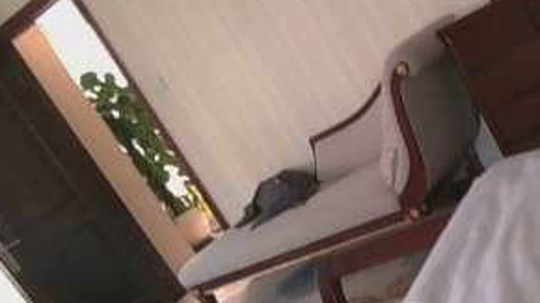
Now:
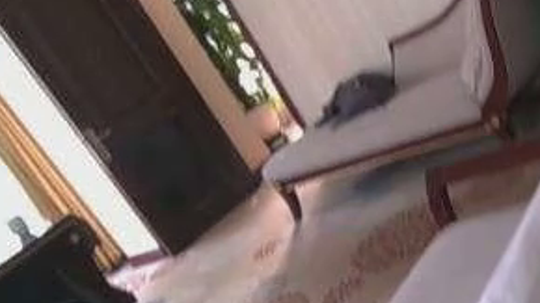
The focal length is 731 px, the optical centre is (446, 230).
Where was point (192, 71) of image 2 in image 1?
[114, 177]
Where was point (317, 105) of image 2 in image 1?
[239, 205]
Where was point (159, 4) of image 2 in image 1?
[79, 110]
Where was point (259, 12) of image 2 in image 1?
[180, 114]
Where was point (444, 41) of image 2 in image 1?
[364, 135]
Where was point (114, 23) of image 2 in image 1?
[29, 129]
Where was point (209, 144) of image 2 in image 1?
[130, 250]
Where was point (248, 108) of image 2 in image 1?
[177, 214]
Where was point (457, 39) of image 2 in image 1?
[377, 132]
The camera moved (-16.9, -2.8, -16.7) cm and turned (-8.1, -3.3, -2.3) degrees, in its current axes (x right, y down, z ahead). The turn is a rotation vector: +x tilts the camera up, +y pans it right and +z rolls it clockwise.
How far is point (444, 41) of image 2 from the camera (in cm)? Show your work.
In image 1: (364, 135)
Lens distortion: small
Corrected for the turn = (364, 135) rotated by (8.1, 3.3, 2.3) degrees = (411, 25)
Shift in x = 411 - 444 = -33 px
Pixels from centre = 411 - 446 = -35 px
Depth = (focal length · move right - pixels from centre · move ahead) / shift = (731 · (-16.9) - (-35) · (-16.7)) / (-33) = (-12353.9 - 584.5) / (-33) = -12938.4 / (-33) = 392.1 cm
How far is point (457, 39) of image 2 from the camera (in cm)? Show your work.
In image 1: (377, 132)
Lens distortion: small
Corrected for the turn = (377, 132) rotated by (8.1, 3.3, 2.3) degrees = (424, 23)
Shift in x = 424 - 457 = -33 px
Pixels from centre = 424 - 446 = -22 px
Depth = (focal length · move right - pixels from centre · move ahead) / shift = (731 · (-16.9) - (-22) · (-16.7)) / (-33) = (-12353.9 - 367.4) / (-33) = -12721.3 / (-33) = 385.5 cm
